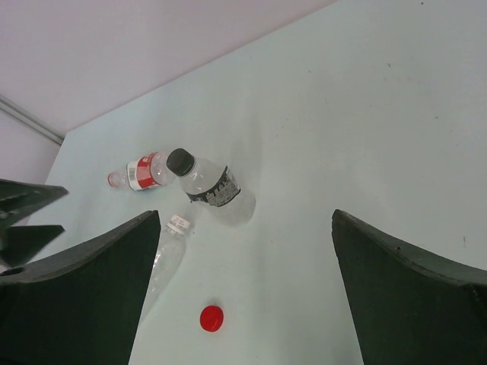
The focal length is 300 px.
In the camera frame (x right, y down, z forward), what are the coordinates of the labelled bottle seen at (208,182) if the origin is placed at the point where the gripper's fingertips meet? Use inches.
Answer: (-1.8, -0.7, 8.5)
